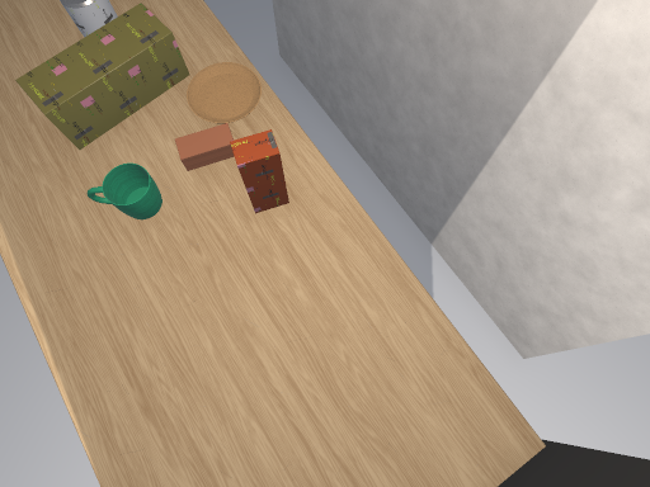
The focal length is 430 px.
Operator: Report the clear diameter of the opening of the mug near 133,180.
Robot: 71 millimeters
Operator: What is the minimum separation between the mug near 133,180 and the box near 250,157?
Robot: 141 millimeters
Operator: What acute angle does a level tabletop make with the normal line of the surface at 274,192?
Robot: 0°
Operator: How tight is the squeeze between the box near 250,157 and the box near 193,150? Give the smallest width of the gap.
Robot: 77 millimeters
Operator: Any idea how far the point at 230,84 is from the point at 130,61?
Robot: 175 millimeters
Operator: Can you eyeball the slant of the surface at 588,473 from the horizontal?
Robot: 90°
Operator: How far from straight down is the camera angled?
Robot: 20°
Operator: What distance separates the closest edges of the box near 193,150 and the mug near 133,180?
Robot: 54 millimeters
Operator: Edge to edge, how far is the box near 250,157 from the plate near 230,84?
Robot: 138 millimeters
